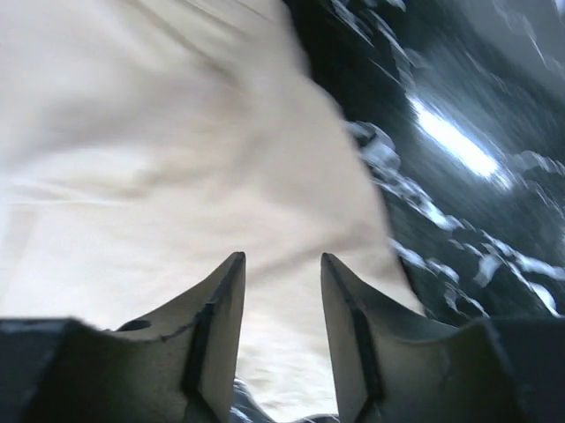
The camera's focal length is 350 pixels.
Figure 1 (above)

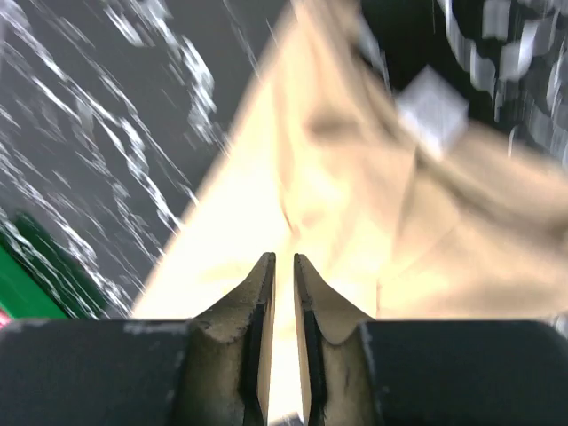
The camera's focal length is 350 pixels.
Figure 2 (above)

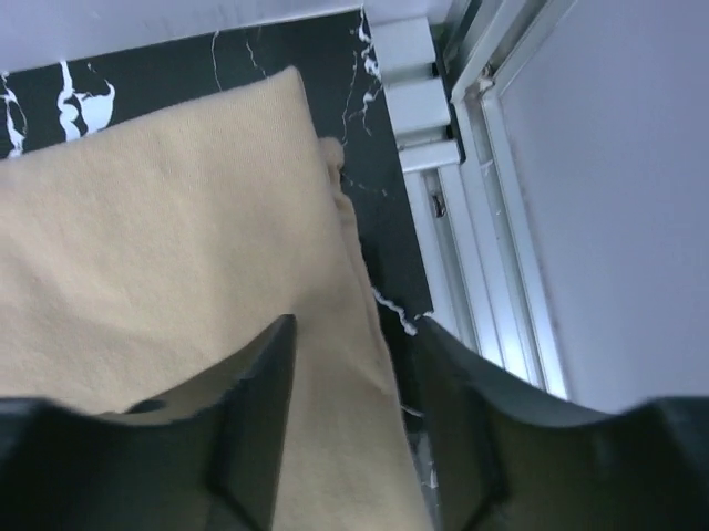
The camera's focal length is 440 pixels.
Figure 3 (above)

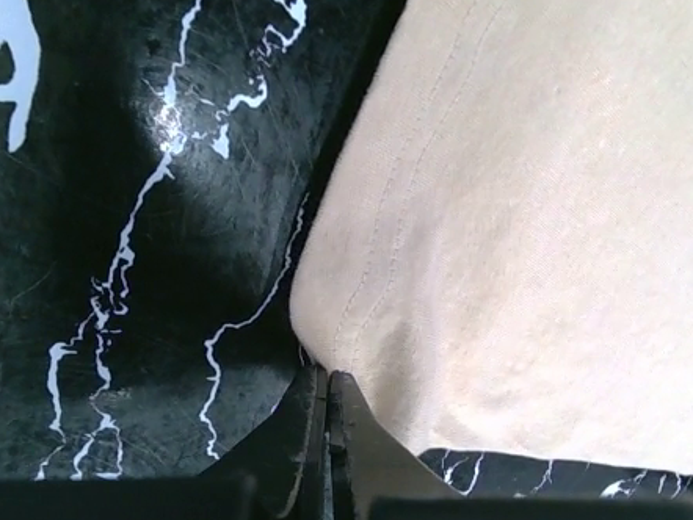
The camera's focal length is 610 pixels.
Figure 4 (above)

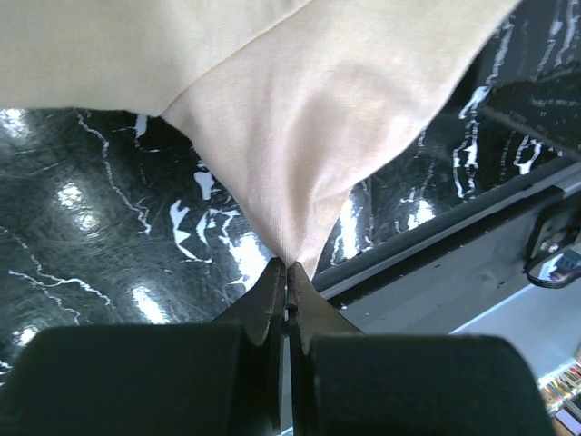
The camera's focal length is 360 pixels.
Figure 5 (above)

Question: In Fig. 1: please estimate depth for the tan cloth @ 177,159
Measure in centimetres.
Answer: Around 23.0 centimetres

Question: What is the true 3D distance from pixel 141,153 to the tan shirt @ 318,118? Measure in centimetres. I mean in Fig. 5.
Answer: Around 7.0 centimetres

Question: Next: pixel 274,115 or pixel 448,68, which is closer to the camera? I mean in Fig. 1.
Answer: Pixel 448,68

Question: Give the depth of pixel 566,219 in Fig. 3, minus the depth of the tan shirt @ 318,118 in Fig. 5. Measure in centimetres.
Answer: 3.2 centimetres

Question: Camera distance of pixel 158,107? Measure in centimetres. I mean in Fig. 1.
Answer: Around 21.4 centimetres

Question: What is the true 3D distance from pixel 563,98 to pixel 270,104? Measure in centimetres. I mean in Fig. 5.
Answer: Around 12.8 centimetres

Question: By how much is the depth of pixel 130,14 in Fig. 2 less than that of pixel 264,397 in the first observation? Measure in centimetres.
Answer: 8.5 centimetres

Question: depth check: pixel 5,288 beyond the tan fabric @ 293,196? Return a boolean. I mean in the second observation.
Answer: True

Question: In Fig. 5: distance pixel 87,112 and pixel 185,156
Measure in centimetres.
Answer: Around 3.8 centimetres

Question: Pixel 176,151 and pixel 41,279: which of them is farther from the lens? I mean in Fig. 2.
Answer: Pixel 41,279

